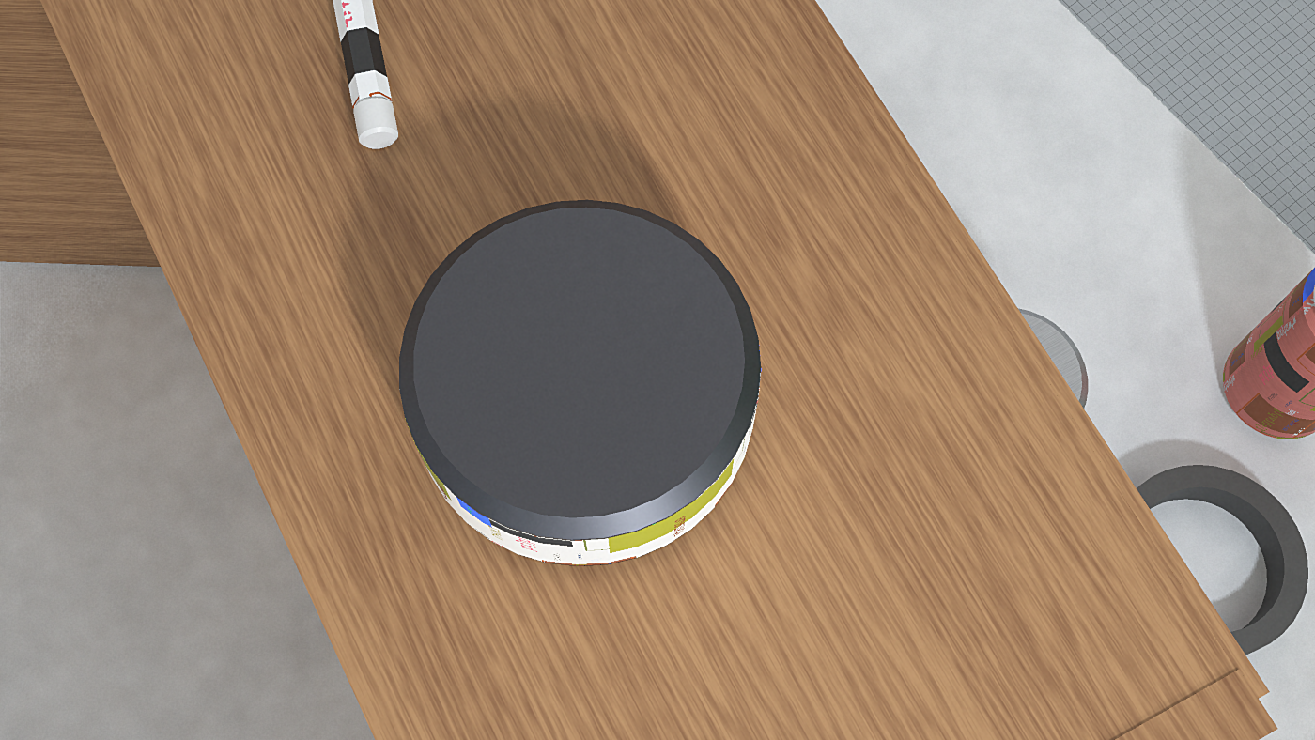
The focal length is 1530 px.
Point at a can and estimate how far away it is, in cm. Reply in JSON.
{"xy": [580, 381], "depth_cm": 35.2}
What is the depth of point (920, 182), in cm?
40.9
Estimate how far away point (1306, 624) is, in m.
0.793
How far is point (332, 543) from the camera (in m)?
0.375
